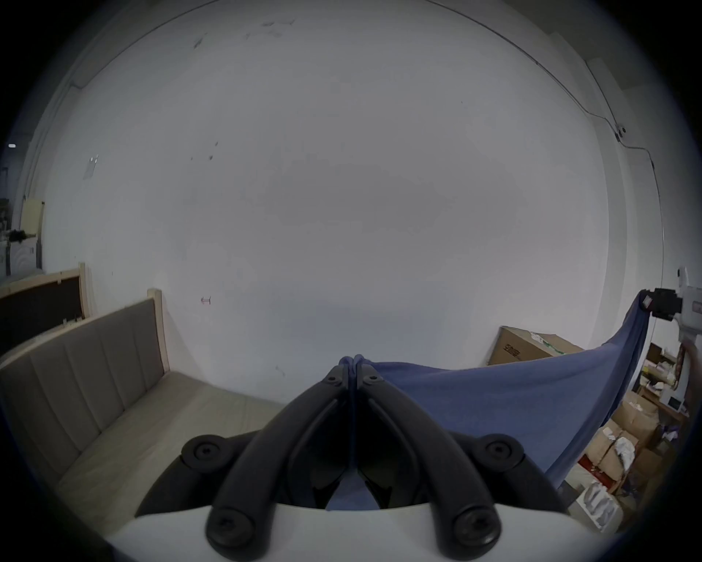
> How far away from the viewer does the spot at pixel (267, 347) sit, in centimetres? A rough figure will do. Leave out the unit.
73
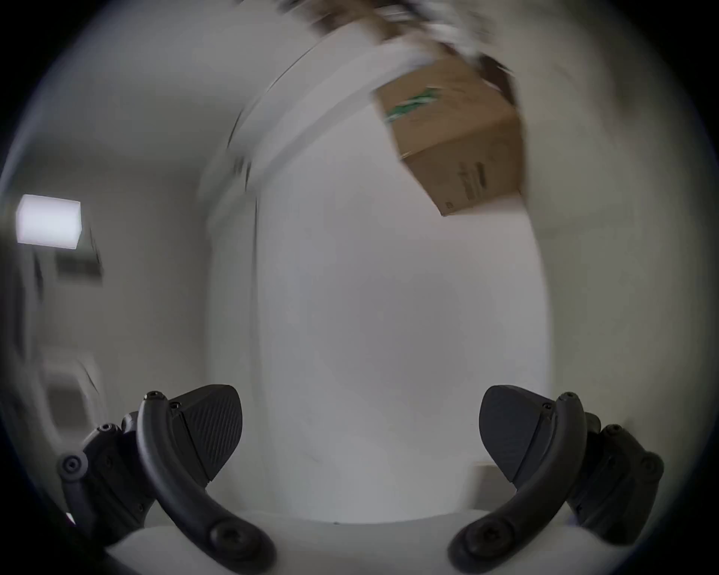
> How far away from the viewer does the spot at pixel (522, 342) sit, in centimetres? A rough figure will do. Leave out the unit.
89
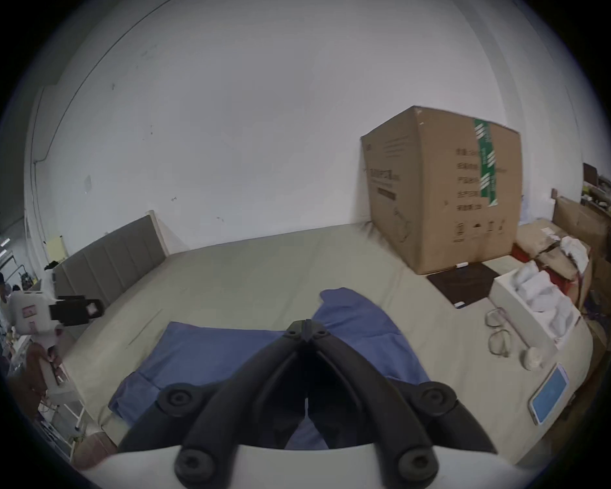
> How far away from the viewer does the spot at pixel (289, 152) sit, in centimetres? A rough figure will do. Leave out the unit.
95
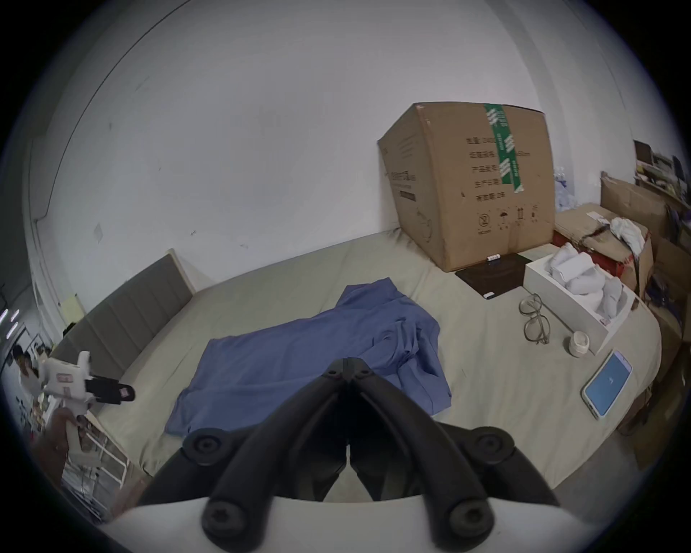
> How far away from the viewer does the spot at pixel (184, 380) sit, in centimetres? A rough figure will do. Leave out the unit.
45
